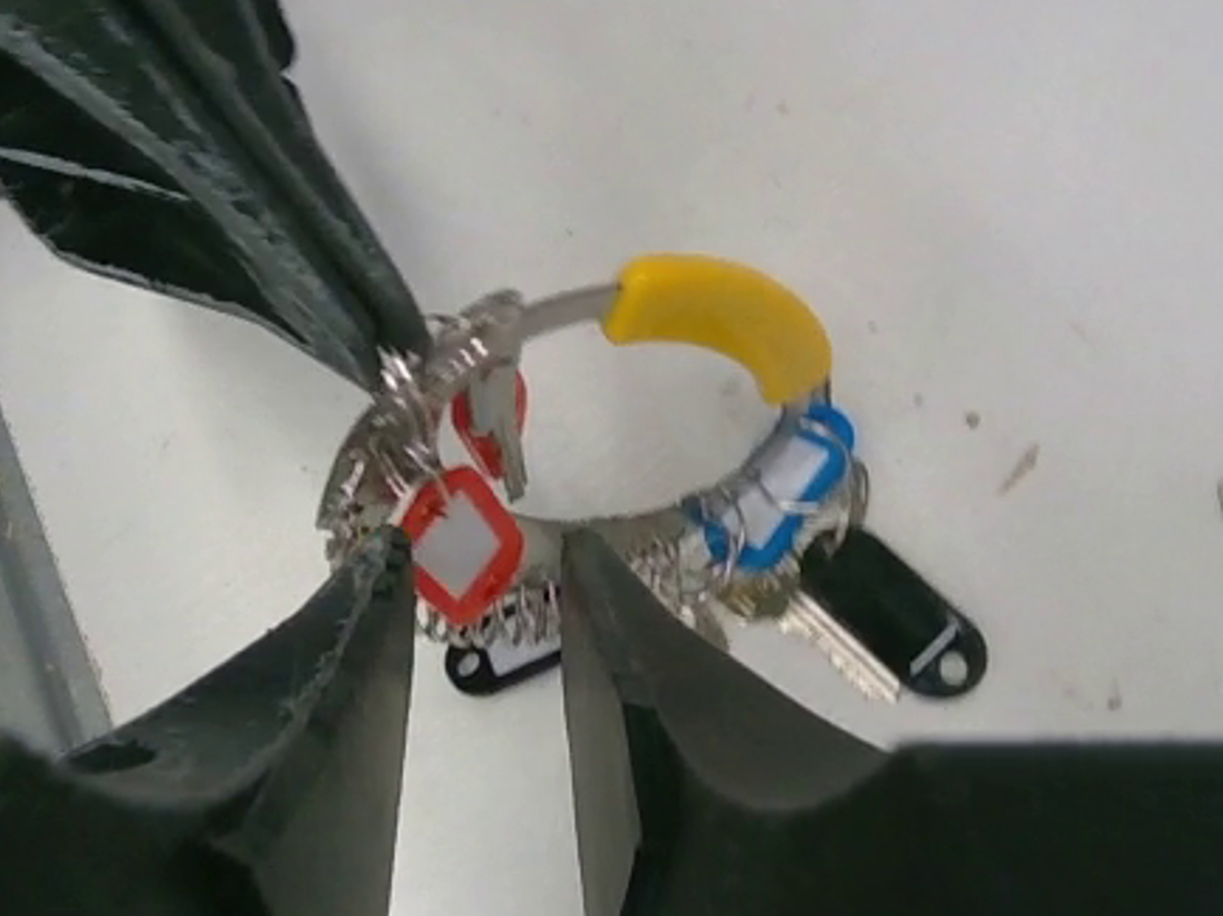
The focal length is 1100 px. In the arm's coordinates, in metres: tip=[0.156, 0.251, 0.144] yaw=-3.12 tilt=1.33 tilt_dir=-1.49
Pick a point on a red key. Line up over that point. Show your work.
Red key: at (466, 534)
Going straight down, the gripper lands at: (626, 721)
Offset right in the image ~ -0.009 m
Offset up in the image ~ 0.010 m
Image right, in the arm's axes = (cos(yaw), sin(yaw)) = (cos(-3.12), sin(-3.12)) = (-1.000, -0.022)
Image up, in the arm's axes = (-sin(yaw), cos(yaw)) = (0.022, -1.000)
Move = offset right * image right + offset up * image up = -0.009 * (-1.000, -0.022) + 0.010 * (0.022, -1.000) = (0.009, -0.010) m
New position = tip + move = (0.156, 0.251) + (0.009, -0.010) = (0.165, 0.241) m
Length of the move = sqrt(0.009**2 + (-0.010)**2) = 0.013 m
Lined up already (within 0.02 m)? 0.013 < 0.02, so yes
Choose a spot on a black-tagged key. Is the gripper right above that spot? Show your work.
Black-tagged key: at (860, 582)
Going straight down, the gripper lands at: (626, 721)
Offset right in the image ~ 0.058 m
Offset up in the image ~ 0.029 m
Image right, in the arm's axes = (cos(yaw), sin(yaw)) = (cos(-3.12), sin(-3.12)) = (-1.000, -0.022)
Image up, in the arm's axes = (-sin(yaw), cos(yaw)) = (0.022, -1.000)
Move = offset right * image right + offset up * image up = 0.058 * (-1.000, -0.022) + 0.029 * (0.022, -1.000) = (-0.057, -0.030) m
New position = tip + move = (0.156, 0.251) + (-0.057, -0.030) = (0.099, 0.221) m
Length of the move = sqrt((-0.057)**2 + (-0.030)**2) = 0.064 m
Lined up (within 0.02 m)? 0.064 >= 0.02, so no
